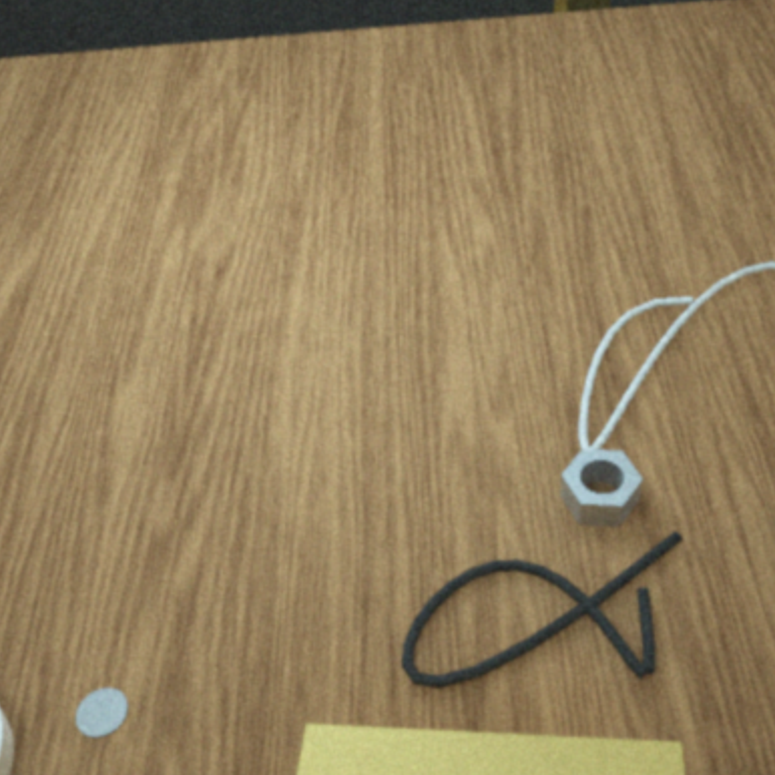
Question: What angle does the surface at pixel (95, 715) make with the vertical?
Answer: 90°

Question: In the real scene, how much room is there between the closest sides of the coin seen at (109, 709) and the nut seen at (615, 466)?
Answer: 0.26 meters

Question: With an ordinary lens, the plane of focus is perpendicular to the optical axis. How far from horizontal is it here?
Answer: 44°

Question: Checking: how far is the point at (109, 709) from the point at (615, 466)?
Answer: 0.30 meters

